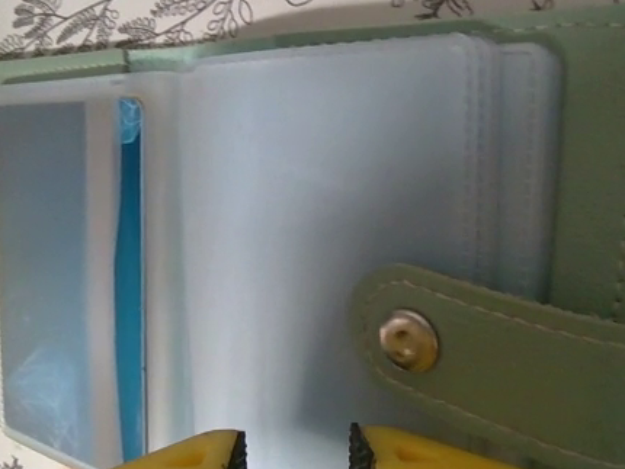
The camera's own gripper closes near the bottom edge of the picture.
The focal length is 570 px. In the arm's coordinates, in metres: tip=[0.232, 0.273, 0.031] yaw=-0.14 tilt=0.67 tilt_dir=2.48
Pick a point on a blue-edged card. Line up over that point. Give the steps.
Blue-edged card: at (130, 283)
Spot straight below the gripper: (327, 431)
Offset right in the picture ≈ -0.048 m
Offset up in the picture ≈ 0.023 m
Picture right, in the arm's axes = (cos(yaw), sin(yaw)) = (cos(-0.14), sin(-0.14)) = (0.990, -0.140)
Picture up, in the arm's axes = (-sin(yaw), cos(yaw)) = (0.140, 0.990)
Move = offset right × picture right + offset up × picture up = -0.048 × (0.990, -0.140) + 0.023 × (0.140, 0.990) = (-0.044, 0.029) m
Goal = tip + move = (0.232, 0.273) + (-0.044, 0.029) = (0.188, 0.302) m
Distance to move = √((-0.044)² + 0.029²) = 0.053 m
Lined up before moving (within 0.02 m)? 0.053 ≥ 0.02, so no
